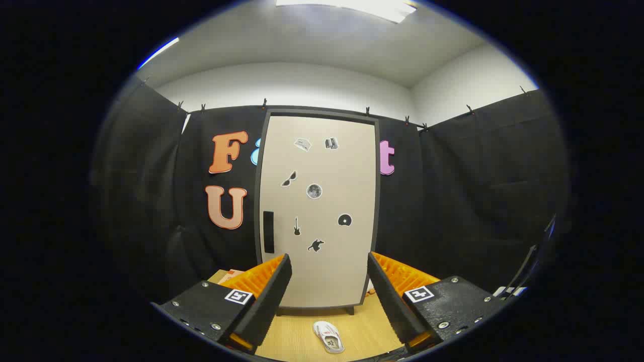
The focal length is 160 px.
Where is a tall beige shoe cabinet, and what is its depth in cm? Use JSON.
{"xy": [318, 211], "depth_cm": 46.8}
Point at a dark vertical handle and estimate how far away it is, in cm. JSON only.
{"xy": [269, 232], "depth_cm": 44.0}
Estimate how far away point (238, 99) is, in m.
1.06
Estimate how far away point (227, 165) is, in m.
0.89
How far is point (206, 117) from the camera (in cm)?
90.2
